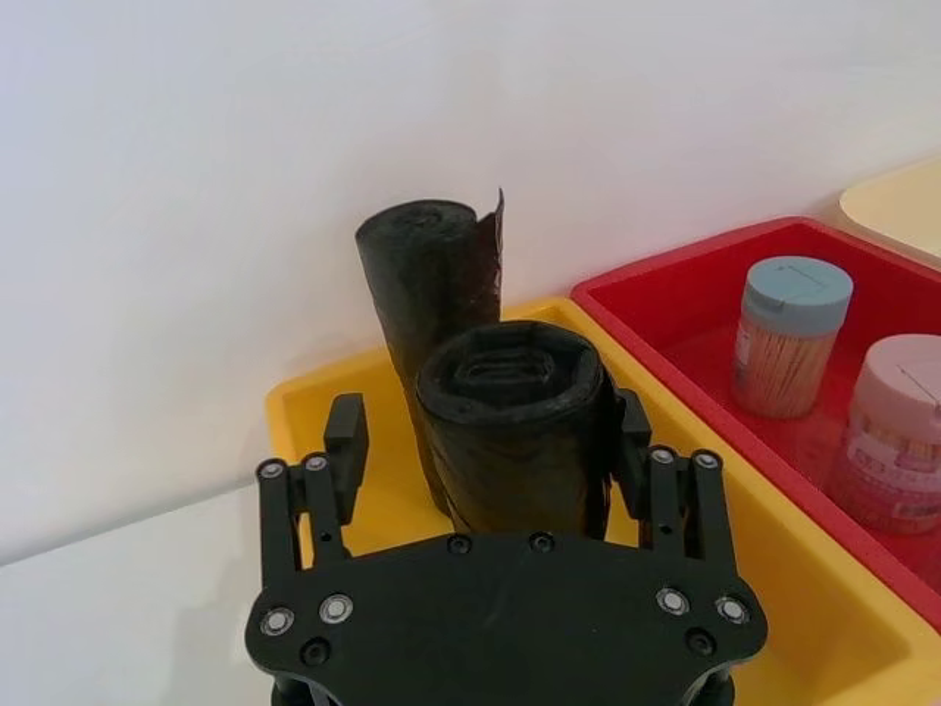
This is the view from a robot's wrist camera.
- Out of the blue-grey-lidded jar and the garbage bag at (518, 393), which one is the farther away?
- the blue-grey-lidded jar
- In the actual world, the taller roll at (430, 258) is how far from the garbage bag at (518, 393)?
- 6.9 centimetres
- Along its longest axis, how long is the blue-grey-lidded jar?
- 8.9 centimetres
